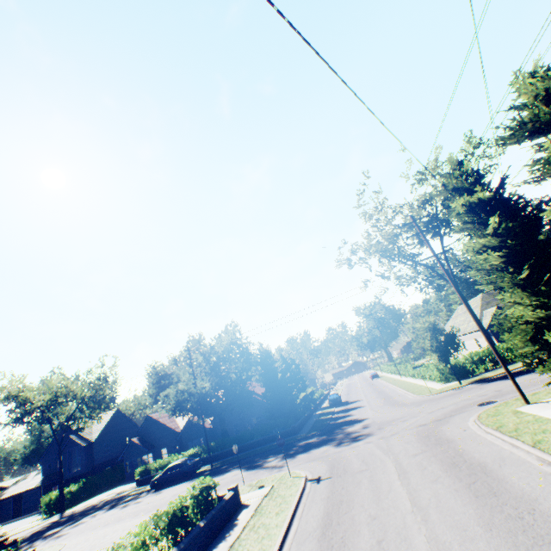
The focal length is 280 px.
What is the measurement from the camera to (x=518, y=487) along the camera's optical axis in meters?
7.71

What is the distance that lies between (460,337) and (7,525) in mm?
71096

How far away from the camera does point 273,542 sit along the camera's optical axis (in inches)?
361

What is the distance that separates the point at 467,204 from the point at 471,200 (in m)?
0.23

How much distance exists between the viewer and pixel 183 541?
9.88 metres

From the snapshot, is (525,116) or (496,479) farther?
(525,116)

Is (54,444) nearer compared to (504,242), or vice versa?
(504,242)

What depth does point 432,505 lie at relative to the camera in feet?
27.1

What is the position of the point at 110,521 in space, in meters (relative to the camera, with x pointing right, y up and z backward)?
(-12.11, -18.05, -20.23)

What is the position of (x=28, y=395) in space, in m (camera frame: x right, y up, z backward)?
(-31.59, -15.38, -35.28)

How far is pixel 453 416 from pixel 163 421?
40.9 metres

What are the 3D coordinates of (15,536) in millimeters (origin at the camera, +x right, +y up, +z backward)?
(-26321, -26408, -27844)

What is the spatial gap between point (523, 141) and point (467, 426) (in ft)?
42.4

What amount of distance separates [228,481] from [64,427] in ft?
101

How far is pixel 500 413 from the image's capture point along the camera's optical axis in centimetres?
1353

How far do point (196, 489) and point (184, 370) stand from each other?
2207cm

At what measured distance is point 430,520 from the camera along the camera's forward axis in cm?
764

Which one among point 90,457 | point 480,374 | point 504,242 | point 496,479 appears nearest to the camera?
point 496,479

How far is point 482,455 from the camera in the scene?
33.8 feet

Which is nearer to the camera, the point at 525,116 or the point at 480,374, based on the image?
the point at 525,116

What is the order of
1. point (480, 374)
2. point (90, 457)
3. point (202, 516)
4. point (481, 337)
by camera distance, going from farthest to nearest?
point (90, 457) → point (481, 337) → point (480, 374) → point (202, 516)

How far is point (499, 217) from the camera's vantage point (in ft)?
44.2

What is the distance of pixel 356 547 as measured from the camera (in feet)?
25.1
